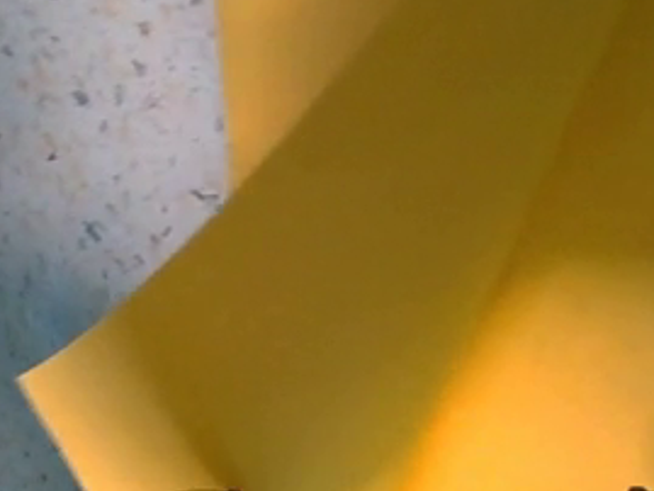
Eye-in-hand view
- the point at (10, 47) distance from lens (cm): 17.6
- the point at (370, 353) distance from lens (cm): 10.8
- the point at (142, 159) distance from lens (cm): 15.6
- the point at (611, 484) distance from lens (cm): 10.3
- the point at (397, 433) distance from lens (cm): 11.5
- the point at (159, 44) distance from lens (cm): 14.1
